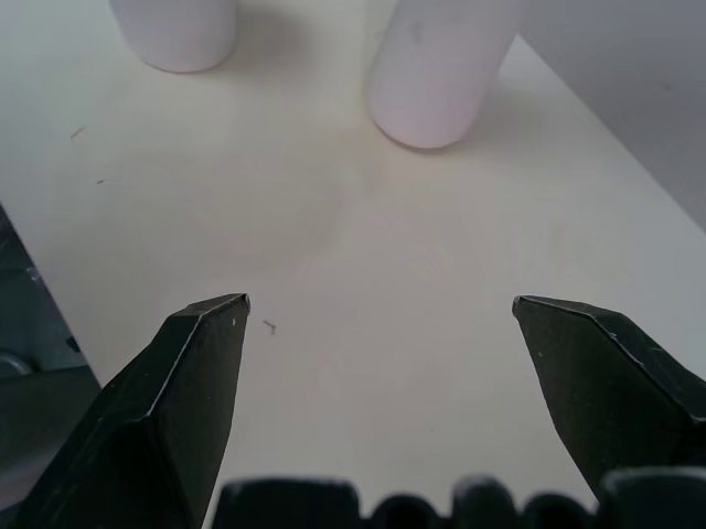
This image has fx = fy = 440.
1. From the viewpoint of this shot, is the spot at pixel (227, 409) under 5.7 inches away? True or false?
true
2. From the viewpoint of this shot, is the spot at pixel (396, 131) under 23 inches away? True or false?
true
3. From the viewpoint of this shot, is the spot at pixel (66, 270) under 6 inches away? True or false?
false
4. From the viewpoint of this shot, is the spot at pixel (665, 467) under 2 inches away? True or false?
false
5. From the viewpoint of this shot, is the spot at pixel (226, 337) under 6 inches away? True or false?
true
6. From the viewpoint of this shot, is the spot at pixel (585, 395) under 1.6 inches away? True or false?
false
